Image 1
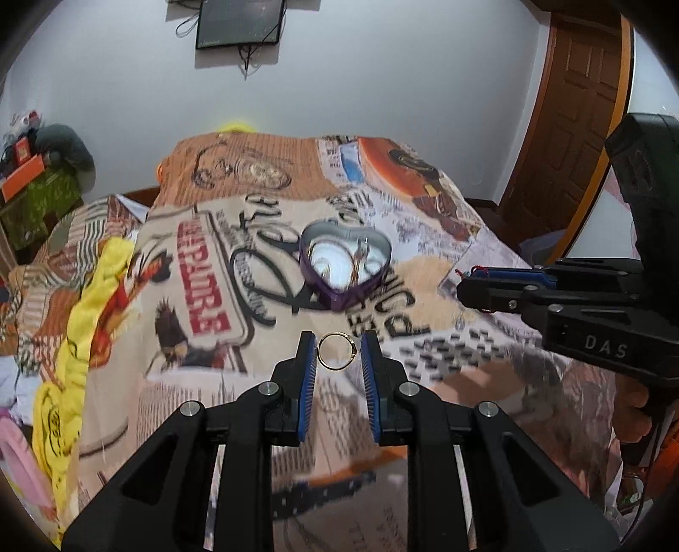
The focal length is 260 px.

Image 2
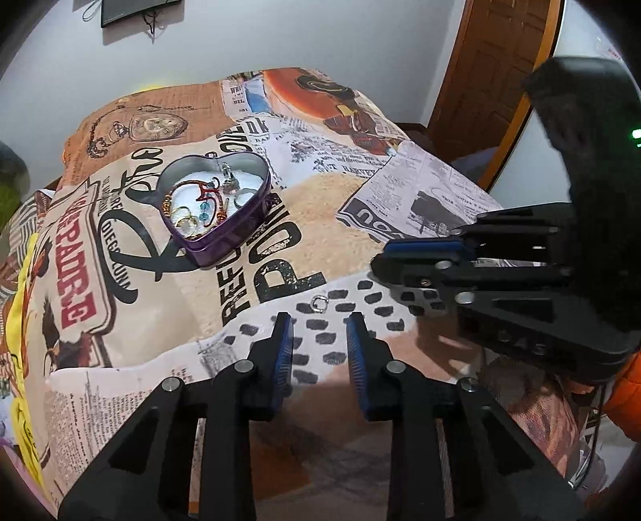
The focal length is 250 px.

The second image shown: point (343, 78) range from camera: 1.272 metres
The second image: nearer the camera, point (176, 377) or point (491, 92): point (176, 377)
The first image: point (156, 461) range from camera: 0.043 metres
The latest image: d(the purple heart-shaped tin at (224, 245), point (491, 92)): 2.030 metres
